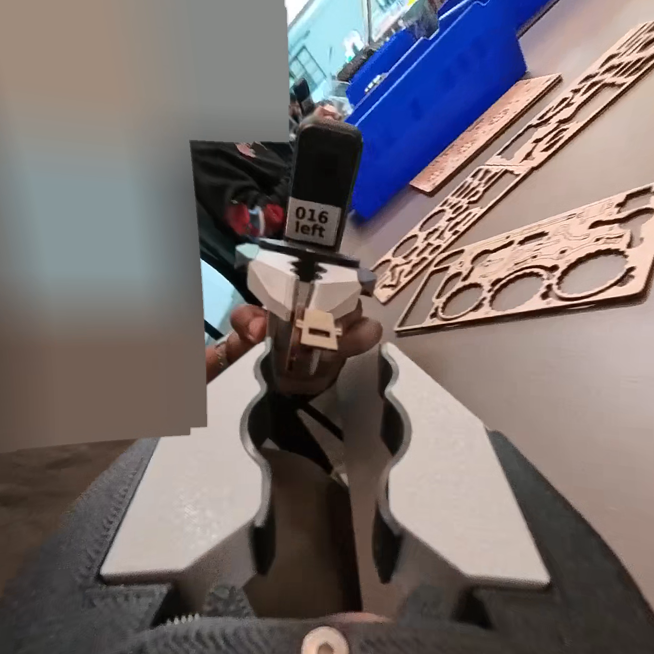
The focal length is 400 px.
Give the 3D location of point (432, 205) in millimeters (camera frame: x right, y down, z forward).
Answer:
(118, -131, 470)

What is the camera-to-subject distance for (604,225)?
0.246 m

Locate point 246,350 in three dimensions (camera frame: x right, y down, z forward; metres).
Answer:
(-0.062, 0.020, 0.300)

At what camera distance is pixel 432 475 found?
7.6 cm

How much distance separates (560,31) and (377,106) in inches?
10.33

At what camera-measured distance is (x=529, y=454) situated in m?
0.170

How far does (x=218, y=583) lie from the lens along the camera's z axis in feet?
0.200

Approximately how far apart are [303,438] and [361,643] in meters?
0.382

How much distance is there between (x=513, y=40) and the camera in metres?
0.530

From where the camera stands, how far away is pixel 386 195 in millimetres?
594

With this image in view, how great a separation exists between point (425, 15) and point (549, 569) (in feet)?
3.931

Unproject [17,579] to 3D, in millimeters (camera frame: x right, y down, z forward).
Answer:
(-48, 39, 56)

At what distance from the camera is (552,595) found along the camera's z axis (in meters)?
0.055

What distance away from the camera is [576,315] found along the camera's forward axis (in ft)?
0.686

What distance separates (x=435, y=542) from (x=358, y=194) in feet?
1.860

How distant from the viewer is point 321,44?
16.375 ft
